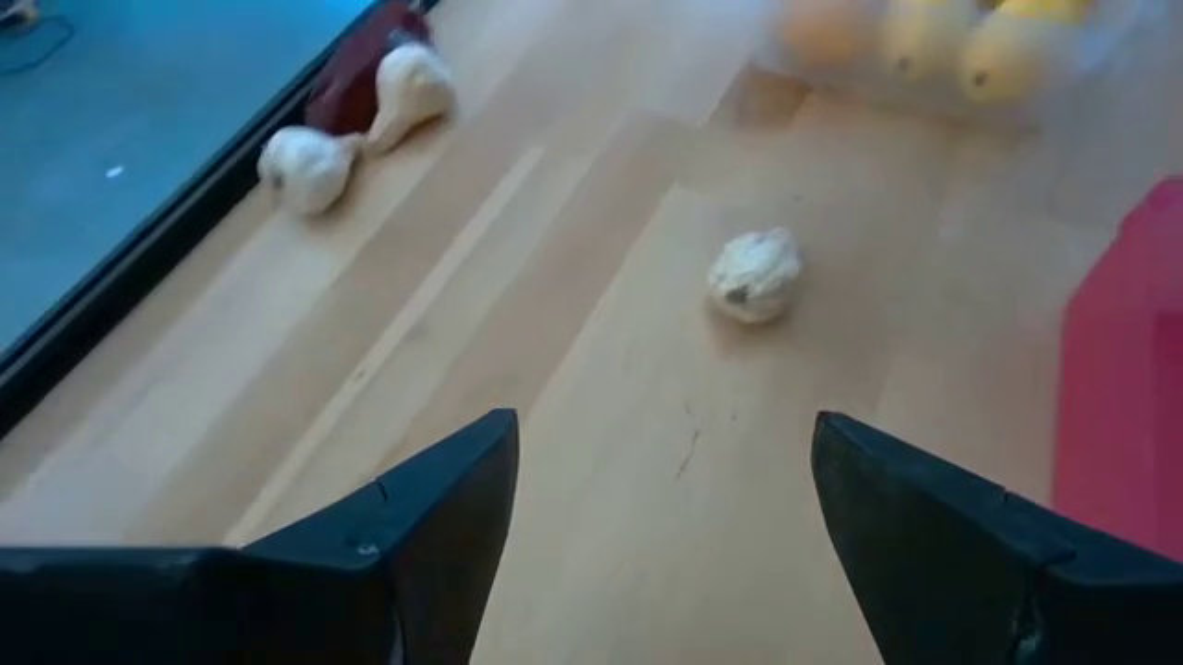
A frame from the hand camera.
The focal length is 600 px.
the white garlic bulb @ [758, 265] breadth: 0.04 meters
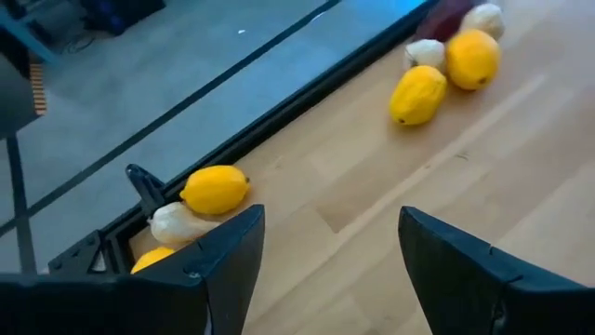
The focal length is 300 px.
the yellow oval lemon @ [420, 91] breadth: 0.05 meters
